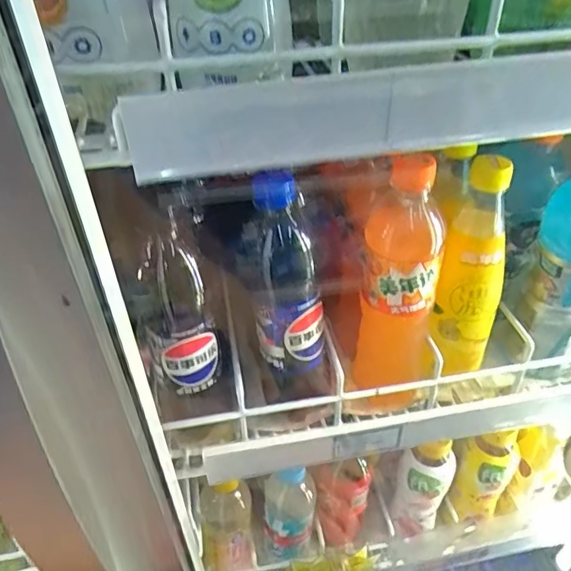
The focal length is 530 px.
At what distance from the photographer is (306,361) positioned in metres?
0.449

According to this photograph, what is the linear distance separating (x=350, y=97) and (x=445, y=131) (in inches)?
2.24

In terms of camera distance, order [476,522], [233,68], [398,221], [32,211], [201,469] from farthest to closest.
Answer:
1. [476,522]
2. [201,469]
3. [398,221]
4. [233,68]
5. [32,211]

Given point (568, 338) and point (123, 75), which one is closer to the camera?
point (123, 75)

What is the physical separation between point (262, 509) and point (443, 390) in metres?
0.272

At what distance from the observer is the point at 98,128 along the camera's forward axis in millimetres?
286

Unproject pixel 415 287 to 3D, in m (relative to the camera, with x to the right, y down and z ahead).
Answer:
(0.101, 0.001, 0.408)

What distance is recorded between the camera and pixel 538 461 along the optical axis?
0.682 metres

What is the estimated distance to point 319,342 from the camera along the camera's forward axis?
442mm

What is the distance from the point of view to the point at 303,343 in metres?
0.434

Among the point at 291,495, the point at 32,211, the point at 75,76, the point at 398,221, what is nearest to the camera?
the point at 32,211

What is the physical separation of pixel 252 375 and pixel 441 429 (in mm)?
189

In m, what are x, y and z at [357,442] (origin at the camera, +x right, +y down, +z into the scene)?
(0.064, 0.139, 0.465)

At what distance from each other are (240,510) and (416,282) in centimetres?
36.7

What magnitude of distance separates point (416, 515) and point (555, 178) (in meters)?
0.463

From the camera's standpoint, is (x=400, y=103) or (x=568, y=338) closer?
(x=400, y=103)

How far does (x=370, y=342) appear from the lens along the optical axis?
494 millimetres

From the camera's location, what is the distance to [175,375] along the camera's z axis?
1.372 feet

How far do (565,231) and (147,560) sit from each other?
0.408 metres

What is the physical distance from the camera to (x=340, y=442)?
46.1cm

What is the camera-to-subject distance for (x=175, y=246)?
1.272ft

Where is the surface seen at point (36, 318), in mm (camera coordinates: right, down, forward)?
(-90, 12, 191)
